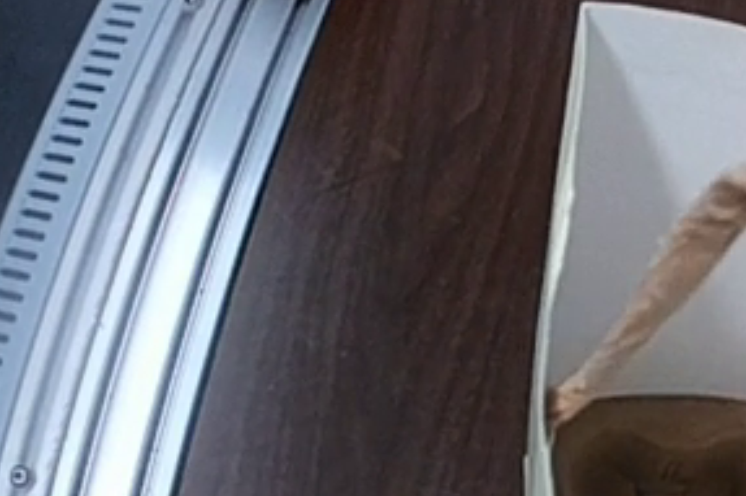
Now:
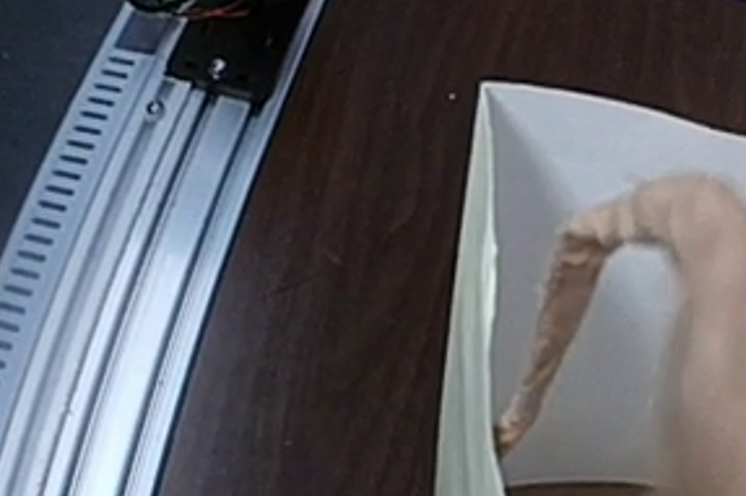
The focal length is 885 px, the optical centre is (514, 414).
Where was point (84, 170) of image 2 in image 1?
[116, 64]
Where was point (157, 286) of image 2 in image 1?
[197, 184]
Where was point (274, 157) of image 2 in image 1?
[325, 45]
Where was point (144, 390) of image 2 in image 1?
[183, 298]
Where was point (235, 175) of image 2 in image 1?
[283, 65]
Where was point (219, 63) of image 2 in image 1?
out of view
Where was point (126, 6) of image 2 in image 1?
out of view
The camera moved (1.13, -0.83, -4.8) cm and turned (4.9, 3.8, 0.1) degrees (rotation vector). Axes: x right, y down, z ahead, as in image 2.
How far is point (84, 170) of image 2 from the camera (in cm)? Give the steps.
Match in image 1: (116, 64)
Lens distortion: too large to triangulate
Estimated depth ≈ 46.4 cm
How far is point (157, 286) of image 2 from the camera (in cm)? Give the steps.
Match in image 1: (197, 184)
Lens distortion: too large to triangulate
Estimated depth ≈ 45.9 cm
